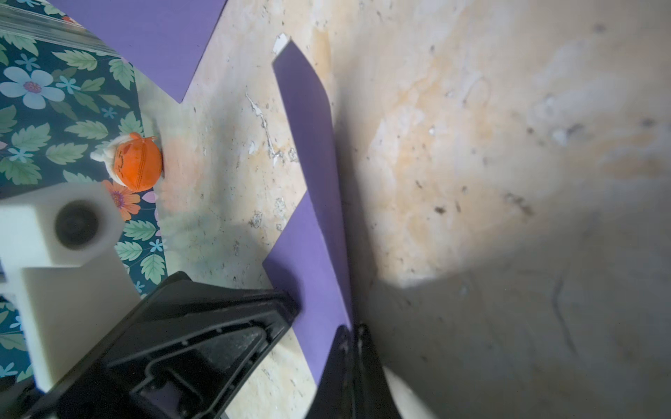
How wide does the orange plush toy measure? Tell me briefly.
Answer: It's about 9.7 cm across.
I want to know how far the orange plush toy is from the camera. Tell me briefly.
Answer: Close to 38.7 cm.
